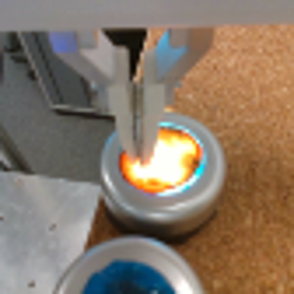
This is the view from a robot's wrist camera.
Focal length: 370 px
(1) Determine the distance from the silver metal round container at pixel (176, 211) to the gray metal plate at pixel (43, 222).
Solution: That's roughly 55.6 cm.
